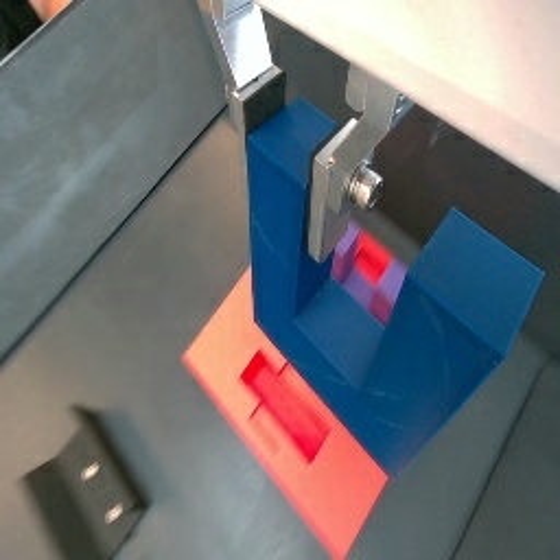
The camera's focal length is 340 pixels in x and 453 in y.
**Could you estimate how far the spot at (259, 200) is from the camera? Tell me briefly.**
5.6 in, roughly.

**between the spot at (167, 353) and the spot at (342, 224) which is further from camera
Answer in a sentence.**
It's the spot at (167, 353).

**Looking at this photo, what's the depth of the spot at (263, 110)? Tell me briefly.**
About 5.1 in.

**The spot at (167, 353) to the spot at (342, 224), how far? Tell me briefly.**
approx 14.9 in

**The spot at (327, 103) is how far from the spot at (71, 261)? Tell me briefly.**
16.0 in or so.

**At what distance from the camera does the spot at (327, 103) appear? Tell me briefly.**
Maybe 18.5 in.

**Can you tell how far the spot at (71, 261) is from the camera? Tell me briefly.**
Estimated at 19.6 in.

